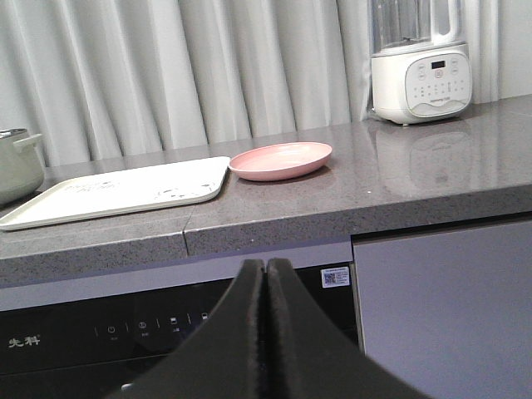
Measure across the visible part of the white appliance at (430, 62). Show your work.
Actual size ≈ 21.6 cm
Opposite edges: (371, 62), (468, 62)
Size in pixels = 468 - 371 = 97 px
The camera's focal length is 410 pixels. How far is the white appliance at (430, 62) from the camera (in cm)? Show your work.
Depth = focal length * actual size / size in pixels = 410 * 21.6 / 97 = 91.3 cm
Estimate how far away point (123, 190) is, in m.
0.799
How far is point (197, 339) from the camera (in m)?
0.076
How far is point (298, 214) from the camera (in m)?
0.566
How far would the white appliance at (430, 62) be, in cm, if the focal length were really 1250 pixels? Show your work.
Depth = focal length * actual size / size in pixels = 1250 * 21.6 / 97 = 278.4 cm
